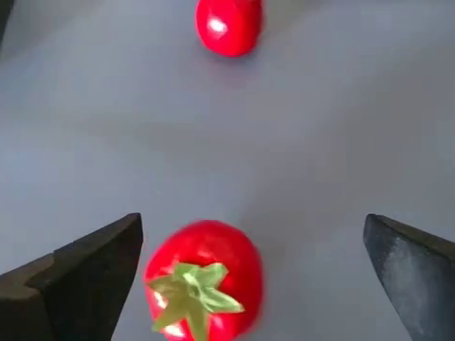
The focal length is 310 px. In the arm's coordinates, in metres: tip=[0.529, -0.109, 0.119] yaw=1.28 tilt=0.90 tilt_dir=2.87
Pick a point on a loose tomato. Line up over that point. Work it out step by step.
Loose tomato: at (204, 278)
Where the gripper would land: (249, 274)
Gap right in the picture ≈ -0.023 m
Gap up in the picture ≈ -0.006 m
Picture right, in the arm's axes = (cos(yaw), sin(yaw)) = (cos(1.28), sin(1.28)) = (0.287, 0.958)
Picture up, in the arm's axes = (-sin(yaw), cos(yaw)) = (-0.958, 0.287)
Move = gap right * picture right + gap up * picture up = -0.023 * (0.287, 0.958) + (-0.006) * (-0.958, 0.287) = (-0.001, -0.024) m
New position = tip + move = (0.529, -0.109) + (-0.001, -0.024) = (0.528, -0.133) m
Distance to move = sqrt((-0.001)^2 + (-0.024)^2) = 0.024 m
Already lined up (within 0.02 m)? 0.024 >= 0.02, so no
